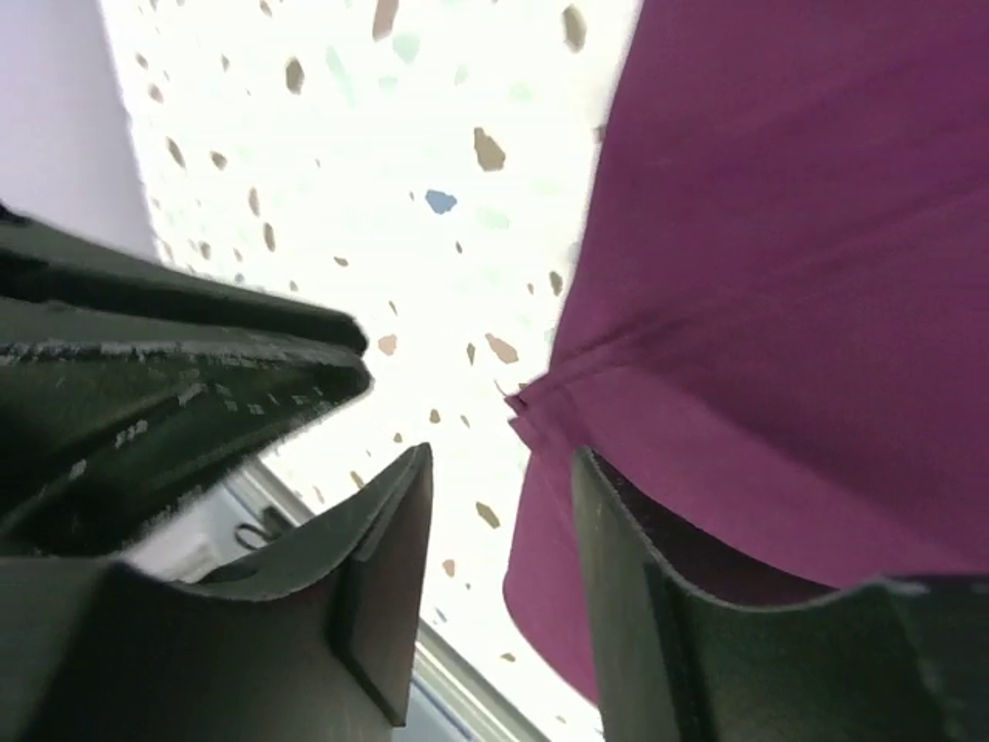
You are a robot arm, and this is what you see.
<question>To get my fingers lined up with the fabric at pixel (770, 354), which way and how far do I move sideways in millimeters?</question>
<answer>right: 69 mm</answer>
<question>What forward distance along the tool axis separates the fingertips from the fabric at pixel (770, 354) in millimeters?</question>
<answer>roughly 22 mm</answer>
